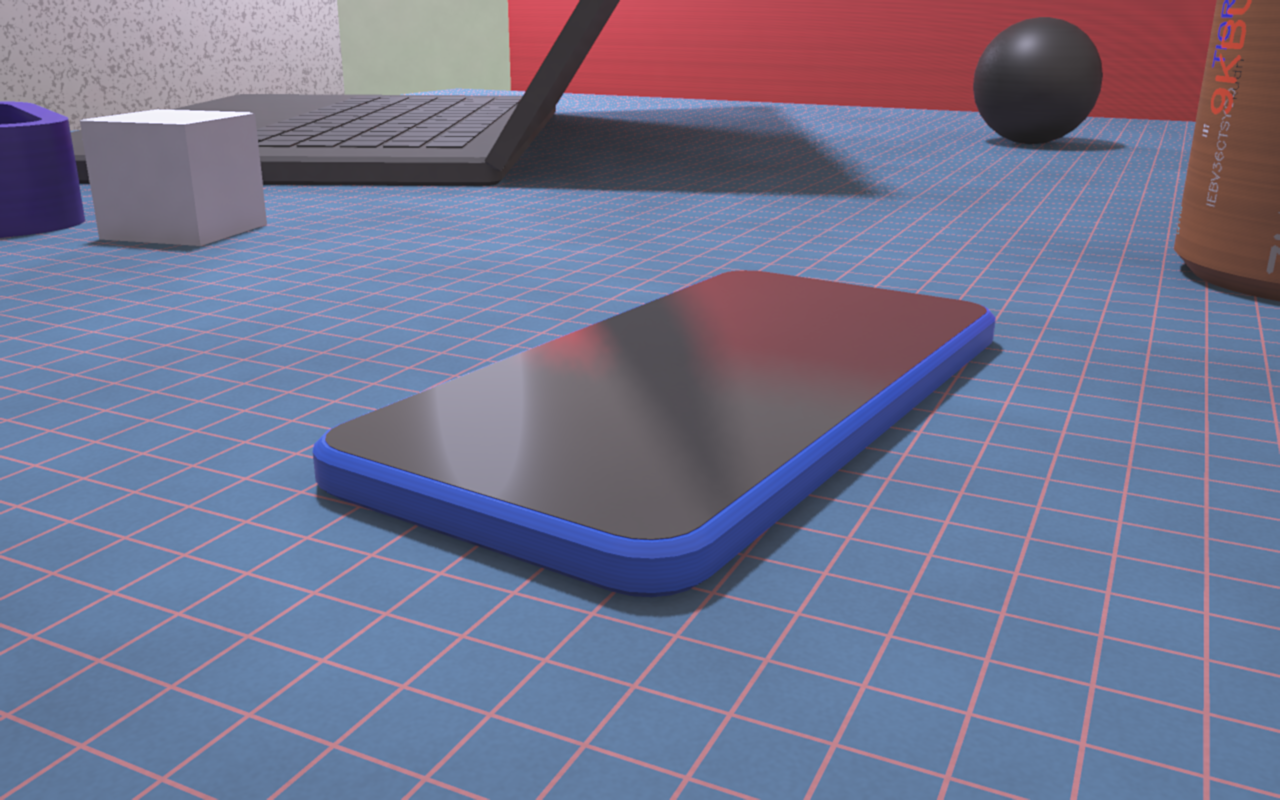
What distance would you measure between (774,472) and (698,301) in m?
0.097

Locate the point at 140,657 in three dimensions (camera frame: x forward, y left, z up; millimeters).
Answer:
(129, 59, -30)

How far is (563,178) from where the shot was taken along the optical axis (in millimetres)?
481

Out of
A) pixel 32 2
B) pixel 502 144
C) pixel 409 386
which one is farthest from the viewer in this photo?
pixel 32 2

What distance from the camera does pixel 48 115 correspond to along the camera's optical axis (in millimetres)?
381

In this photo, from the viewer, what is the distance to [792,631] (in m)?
0.135

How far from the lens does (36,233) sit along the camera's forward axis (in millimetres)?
361

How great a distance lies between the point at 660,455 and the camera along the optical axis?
16.6 centimetres

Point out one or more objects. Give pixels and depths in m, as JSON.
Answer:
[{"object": "laptop", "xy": [406, 125], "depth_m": 0.561}, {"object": "ball", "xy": [1037, 80], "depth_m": 0.568}]

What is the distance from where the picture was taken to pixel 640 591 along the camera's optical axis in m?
0.141

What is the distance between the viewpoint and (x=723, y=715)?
0.119 meters

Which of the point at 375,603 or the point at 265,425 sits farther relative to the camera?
the point at 265,425

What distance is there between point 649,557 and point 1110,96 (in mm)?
834

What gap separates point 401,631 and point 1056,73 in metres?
0.534

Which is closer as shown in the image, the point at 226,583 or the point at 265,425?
the point at 226,583

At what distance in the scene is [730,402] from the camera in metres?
0.188

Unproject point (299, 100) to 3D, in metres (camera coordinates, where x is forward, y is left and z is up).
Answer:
(0.710, 0.221, 0.194)

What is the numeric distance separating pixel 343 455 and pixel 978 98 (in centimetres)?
52.0
